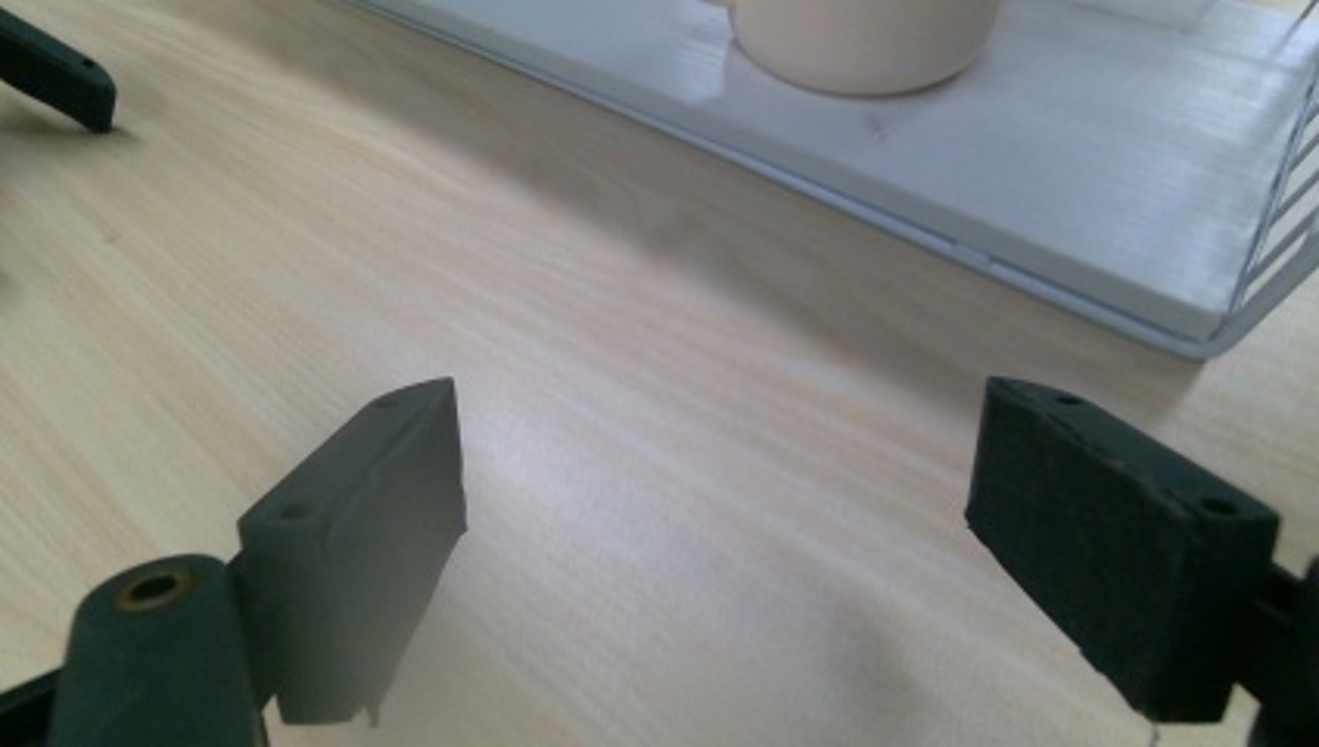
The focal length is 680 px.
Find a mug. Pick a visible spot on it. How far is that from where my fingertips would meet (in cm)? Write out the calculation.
Where the fingertips would meet: pixel (711, 412), depth ≈ 11.2 cm
Mug: pixel (863, 35), depth ≈ 18.7 cm
Forward = object depth − fingertip depth = 18.7 − 11.2 = 7.5 cm
Right of the fingertips ≈ 4.8 cm
Down from the fingertips ≈ -10.0 cm
Total distance = √(forward² + right² + down²) = √(7.5² + 4.8² + (-10.0)²) = 13.4 cm
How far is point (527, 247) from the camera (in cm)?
19.8
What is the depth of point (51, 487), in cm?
15.7
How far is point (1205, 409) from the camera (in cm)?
15.6
